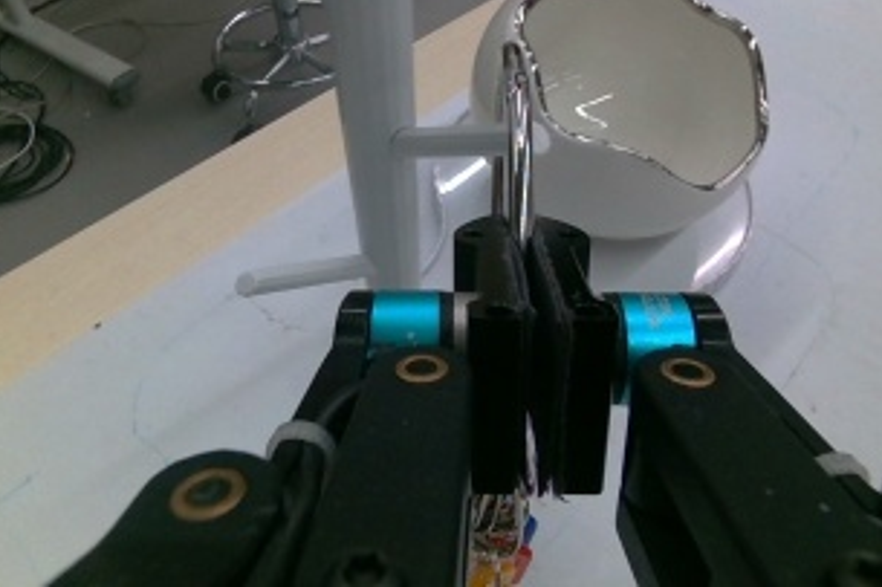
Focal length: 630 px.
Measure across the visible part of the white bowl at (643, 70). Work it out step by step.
Actual span ~ 12.1 cm
Edges: (496, 18), (736, 185)
Apparent span = sqrt((736 - 496)**2 + (185 - 18)**2) = 292 px
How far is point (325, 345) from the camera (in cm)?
28.4
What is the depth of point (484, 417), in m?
0.082
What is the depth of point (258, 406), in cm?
26.5
